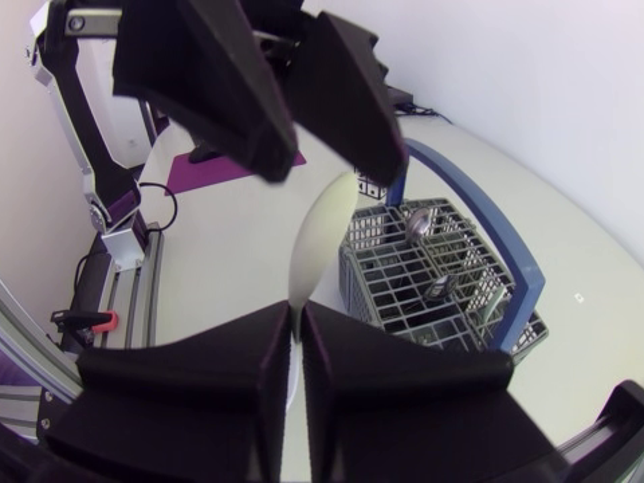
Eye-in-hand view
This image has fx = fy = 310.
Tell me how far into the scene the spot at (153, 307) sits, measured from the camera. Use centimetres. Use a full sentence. Along the camera's viewing axis, the spot at (153, 307) is 38.3 centimetres out.
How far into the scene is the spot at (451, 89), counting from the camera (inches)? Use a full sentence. The spot at (451, 89) lies at roughly 33.5 inches from the camera.
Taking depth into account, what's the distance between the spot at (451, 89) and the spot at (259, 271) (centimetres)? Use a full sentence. A straight line from the spot at (451, 89) to the spot at (259, 271) would be 85.3 centimetres long.
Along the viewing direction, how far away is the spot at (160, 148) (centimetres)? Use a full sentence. The estimated depth of the spot at (160, 148) from the camera is 91.0 centimetres.
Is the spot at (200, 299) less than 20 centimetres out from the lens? No
